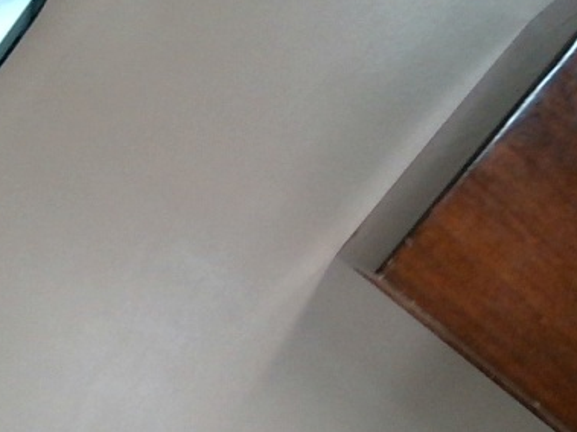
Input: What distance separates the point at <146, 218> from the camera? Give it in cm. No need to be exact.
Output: 54 cm
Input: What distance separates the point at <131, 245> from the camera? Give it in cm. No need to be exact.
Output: 54 cm
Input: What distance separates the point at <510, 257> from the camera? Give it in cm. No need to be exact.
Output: 33 cm
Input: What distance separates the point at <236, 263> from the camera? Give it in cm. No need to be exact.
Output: 54 cm
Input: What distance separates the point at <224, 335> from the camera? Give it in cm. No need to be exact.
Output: 54 cm
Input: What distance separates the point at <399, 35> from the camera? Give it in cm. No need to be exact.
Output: 54 cm
